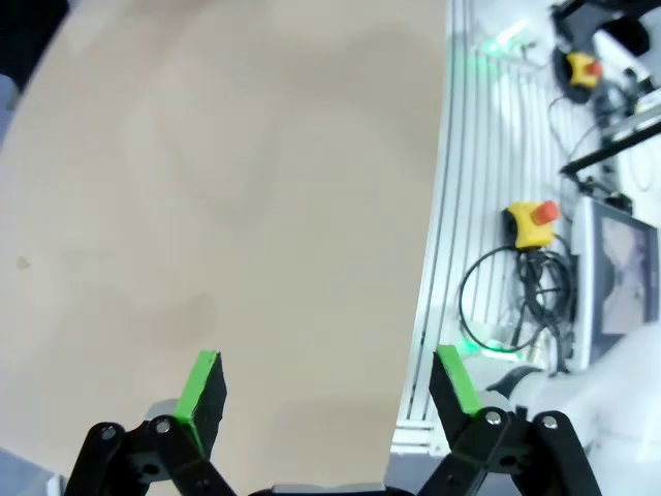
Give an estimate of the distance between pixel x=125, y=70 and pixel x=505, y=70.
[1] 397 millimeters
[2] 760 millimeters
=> [2]
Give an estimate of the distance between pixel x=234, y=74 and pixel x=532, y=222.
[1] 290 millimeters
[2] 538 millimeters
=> [2]
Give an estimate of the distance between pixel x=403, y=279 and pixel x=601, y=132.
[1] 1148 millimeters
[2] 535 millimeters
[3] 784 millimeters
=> [3]
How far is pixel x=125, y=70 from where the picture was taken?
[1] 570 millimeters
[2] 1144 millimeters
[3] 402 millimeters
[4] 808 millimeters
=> [3]
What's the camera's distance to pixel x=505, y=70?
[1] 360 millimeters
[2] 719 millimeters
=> [2]
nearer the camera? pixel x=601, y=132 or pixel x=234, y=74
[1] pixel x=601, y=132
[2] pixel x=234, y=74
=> [2]
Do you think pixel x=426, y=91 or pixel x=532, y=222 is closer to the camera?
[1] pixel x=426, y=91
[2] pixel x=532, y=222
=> [1]
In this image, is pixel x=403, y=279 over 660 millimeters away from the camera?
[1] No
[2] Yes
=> [1]
